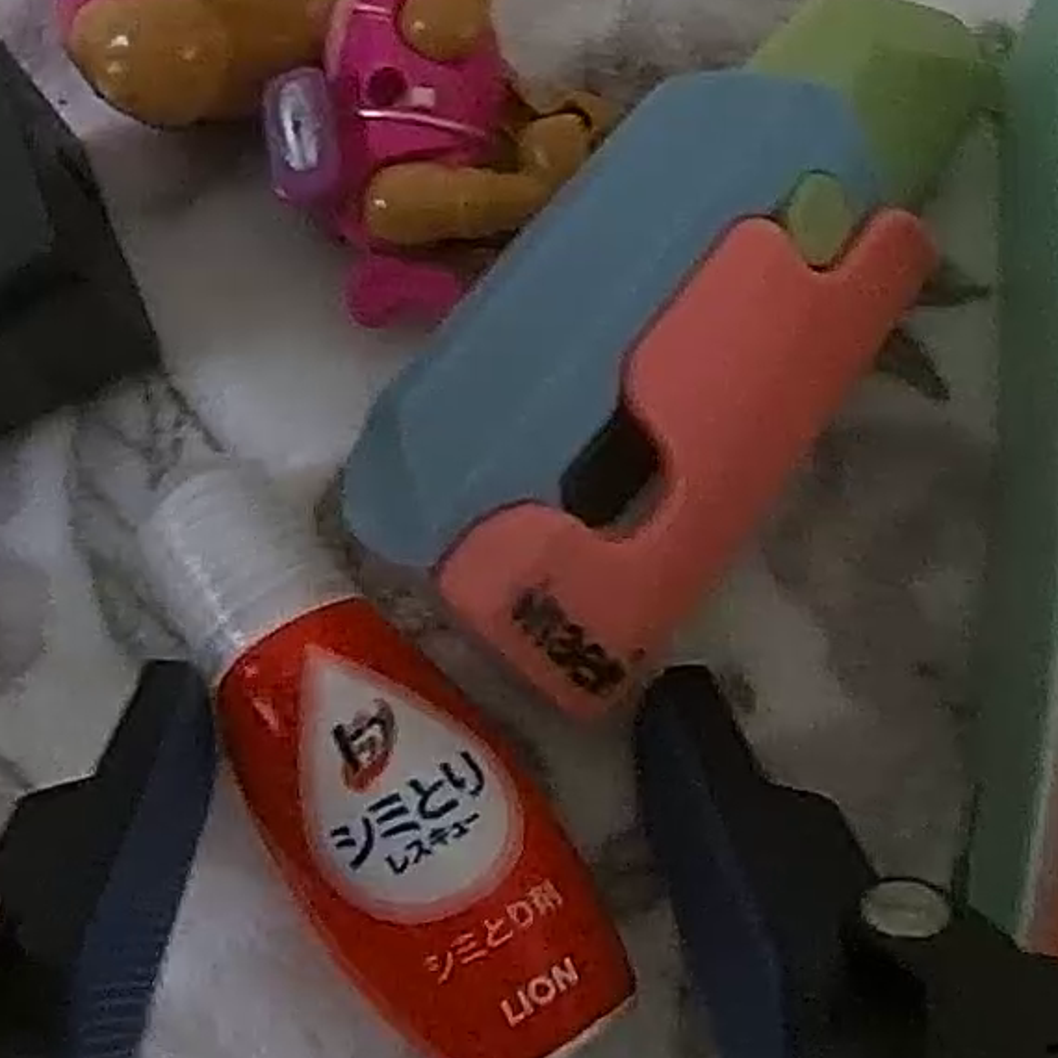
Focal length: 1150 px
(1) Does the red bottle @ [418, 845] surpass 0.01 m in width? Write 1 for yes and 0 for no.
Solution: 1
